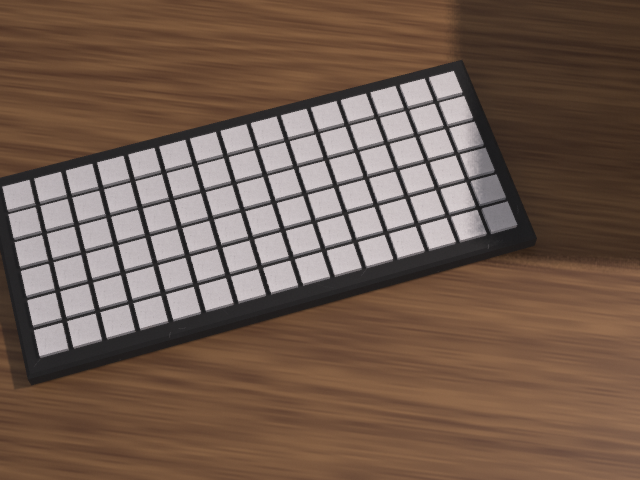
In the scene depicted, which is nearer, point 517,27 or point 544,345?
point 544,345

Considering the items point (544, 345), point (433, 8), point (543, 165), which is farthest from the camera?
point (433, 8)

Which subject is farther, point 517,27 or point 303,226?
point 517,27

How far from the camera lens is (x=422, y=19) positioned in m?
0.824

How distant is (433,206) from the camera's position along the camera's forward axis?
746 mm

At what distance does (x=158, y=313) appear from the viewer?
715 mm

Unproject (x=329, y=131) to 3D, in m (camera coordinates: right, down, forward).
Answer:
(0.006, -0.065, 0.768)

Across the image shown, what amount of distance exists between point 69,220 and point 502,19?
1.006ft

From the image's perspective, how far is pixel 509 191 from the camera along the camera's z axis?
0.753 m

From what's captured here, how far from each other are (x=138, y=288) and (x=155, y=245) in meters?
0.028

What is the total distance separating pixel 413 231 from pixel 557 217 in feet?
0.300

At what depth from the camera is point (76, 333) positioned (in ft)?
2.330

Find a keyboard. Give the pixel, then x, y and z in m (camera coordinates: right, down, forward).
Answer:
[253,219], at (-0.039, -0.012, 0.742)

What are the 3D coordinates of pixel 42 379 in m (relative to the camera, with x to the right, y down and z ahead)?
(-0.155, 0.078, 0.710)

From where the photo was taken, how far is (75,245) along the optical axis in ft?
2.408

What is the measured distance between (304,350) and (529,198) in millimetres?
167

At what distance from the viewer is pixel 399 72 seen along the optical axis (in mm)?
806

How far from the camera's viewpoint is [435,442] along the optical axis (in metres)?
0.701
